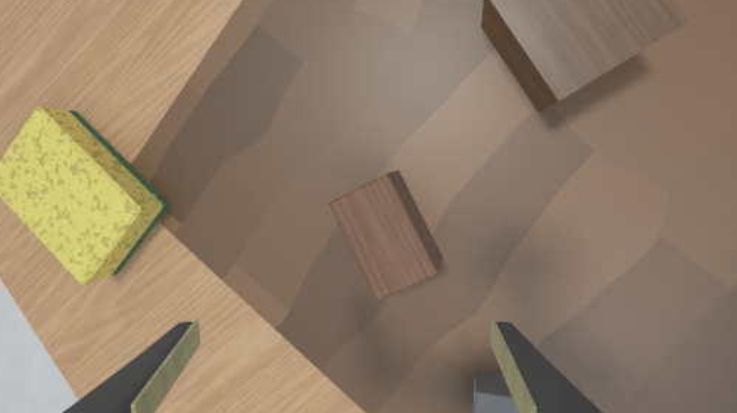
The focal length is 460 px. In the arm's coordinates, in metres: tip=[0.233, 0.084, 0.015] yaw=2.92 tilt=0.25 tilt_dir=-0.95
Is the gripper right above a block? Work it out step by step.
Block: pixel (387, 235)
Where the gripper would land: (402, 248)
Error right in the image ≈ -0.008 m
Error up in the image ≈ 0.006 m
Image right, in the arm's axes = (cos(yaw), sin(yaw)) = (cos(2.92), sin(2.92)) = (-0.976, 0.220)
Image up, in the arm's axes = (-sin(yaw), cos(yaw)) = (-0.220, -0.976)
Move = error right · image right + error up · image up = -0.008 · (-0.976, 0.220) + 0.006 · (-0.220, -0.976) = (0.006, -0.008) m
Target = tip + move = (0.233, 0.084) + (0.006, -0.008) = (0.239, 0.076) m
Distance to move = √(0.006² + (-0.008)²) = 0.010 m
Lined up (within 0.02 m)? 0.010 < 0.02, so yes
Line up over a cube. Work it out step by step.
Cube: pixel (577, 12)
Where the gripper would land: (402, 248)
Error right in the image ≈ 0.079 m
Error up in the image ≈ 0.106 m
Image right, in the arm's axes = (cos(yaw), sin(yaw)) = (cos(2.92), sin(2.92)) = (-0.976, 0.220)
Image up, in the arm's axes = (-sin(yaw), cos(yaw)) = (-0.220, -0.976)
Move = error right · image right + error up · image up = 0.079 · (-0.976, 0.220) + 0.106 · (-0.220, -0.976) = (-0.100, -0.086) m
Target = tip + move = (0.233, 0.084) + (-0.100, -0.086) = (0.133, -0.002) m
Distance to move = √((-0.100)² + (-0.086)²) = 0.132 m
Lined up before moving (within 0.02 m)? 0.132 ≥ 0.02, so no
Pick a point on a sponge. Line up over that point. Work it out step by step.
Sponge: pixel (77, 194)
Where the gripper would land: (402, 248)
Error right in the image ≈ -0.203 m
Error up in the image ≈ 0.025 m
Image right, in the arm's axes = (cos(yaw), sin(yaw)) = (cos(2.92), sin(2.92)) = (-0.976, 0.220)
Image up, in the arm's axes = (-sin(yaw), cos(yaw)) = (-0.220, -0.976)
Move = error right · image right + error up · image up = -0.203 · (-0.976, 0.220) + 0.025 · (-0.220, -0.976) = (0.193, -0.069) m
Target = tip + move = (0.233, 0.084) + (0.193, -0.069) = (0.426, 0.015) m
Distance to move = √(0.193² + (-0.069)²) = 0.205 m
Lined up before moving (within 0.02 m)? 0.205 ≥ 0.02, so no
